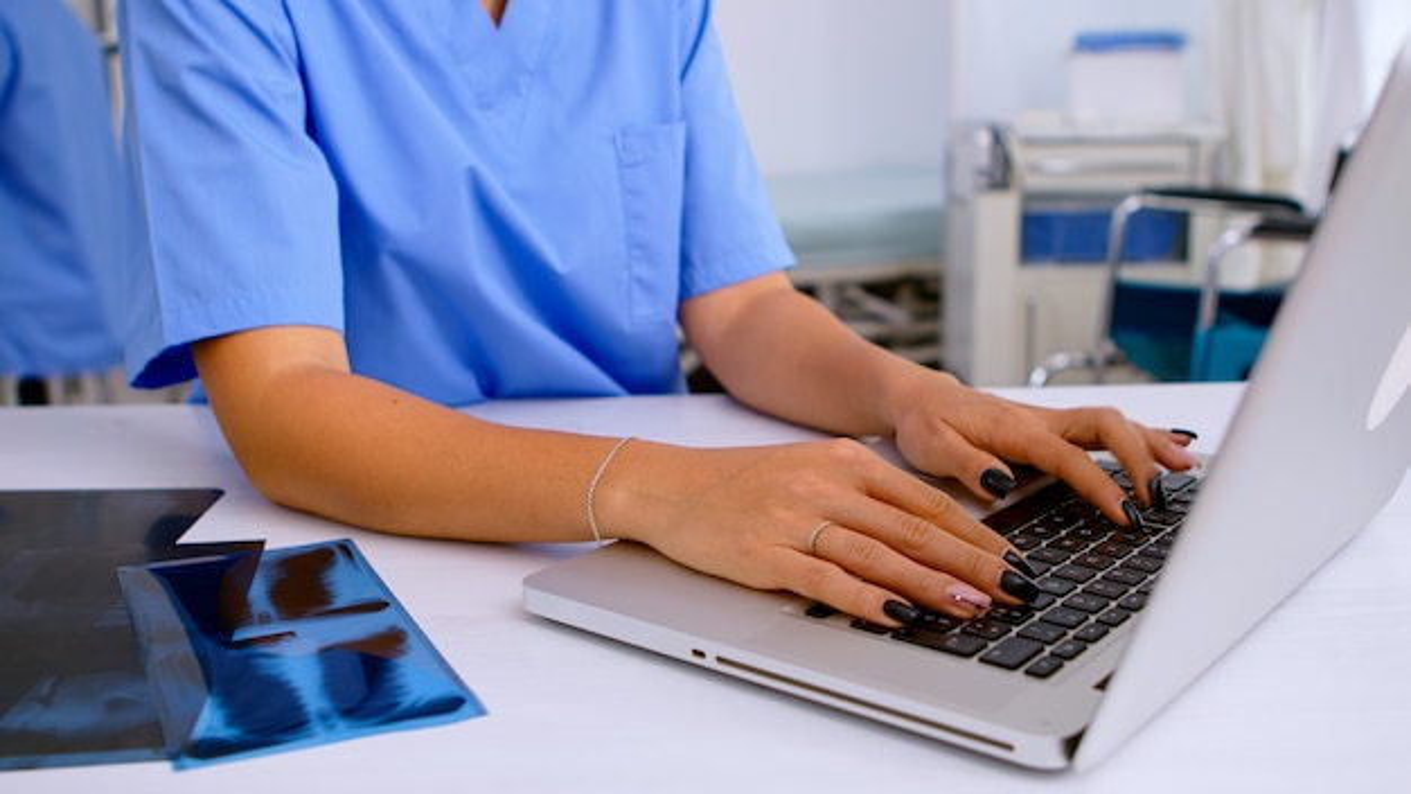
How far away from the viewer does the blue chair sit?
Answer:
About 3.451 m from the camera.
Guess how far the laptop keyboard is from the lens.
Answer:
The depth is 1.136 m.
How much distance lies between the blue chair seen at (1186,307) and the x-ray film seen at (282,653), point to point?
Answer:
Just about 2.562 m.
